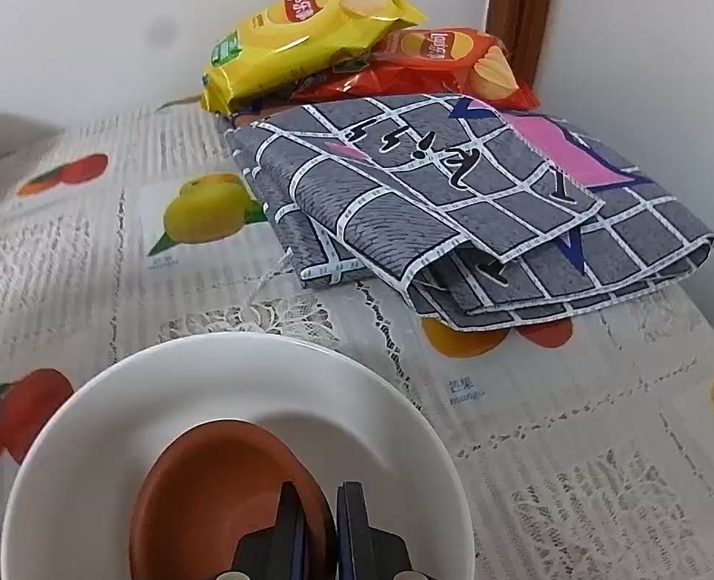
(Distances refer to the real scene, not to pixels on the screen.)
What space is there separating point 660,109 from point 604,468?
37.8 centimetres

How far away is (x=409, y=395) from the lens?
0.604 feet

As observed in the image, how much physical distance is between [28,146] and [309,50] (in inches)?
12.09

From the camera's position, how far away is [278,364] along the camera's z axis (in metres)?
0.129

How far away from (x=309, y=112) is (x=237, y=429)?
224mm

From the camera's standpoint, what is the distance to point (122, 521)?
0.108 meters

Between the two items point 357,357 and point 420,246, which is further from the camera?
point 357,357

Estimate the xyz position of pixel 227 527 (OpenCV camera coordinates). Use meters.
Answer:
(-0.036, 0.065, 0.108)

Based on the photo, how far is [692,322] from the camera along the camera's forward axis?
23.0 cm

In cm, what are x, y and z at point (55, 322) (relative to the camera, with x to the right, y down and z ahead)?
(-15.9, 1.0, 20.1)

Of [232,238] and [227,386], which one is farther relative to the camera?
[232,238]

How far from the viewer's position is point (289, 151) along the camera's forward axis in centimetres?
22.3

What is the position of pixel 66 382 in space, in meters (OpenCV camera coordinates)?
(-0.135, 0.037, 0.175)

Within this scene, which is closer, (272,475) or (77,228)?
(272,475)

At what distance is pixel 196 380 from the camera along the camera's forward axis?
126 millimetres

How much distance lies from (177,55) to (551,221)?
0.394 meters

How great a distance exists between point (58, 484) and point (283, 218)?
162mm

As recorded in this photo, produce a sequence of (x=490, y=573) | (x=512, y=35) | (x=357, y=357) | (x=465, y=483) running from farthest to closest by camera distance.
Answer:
(x=512, y=35), (x=357, y=357), (x=465, y=483), (x=490, y=573)

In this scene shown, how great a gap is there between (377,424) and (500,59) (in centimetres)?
33.8

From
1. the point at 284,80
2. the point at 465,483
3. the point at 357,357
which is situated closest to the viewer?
the point at 465,483

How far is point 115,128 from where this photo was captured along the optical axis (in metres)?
0.372

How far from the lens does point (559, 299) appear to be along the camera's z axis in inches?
8.28

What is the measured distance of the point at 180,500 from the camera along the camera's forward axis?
11.1 centimetres
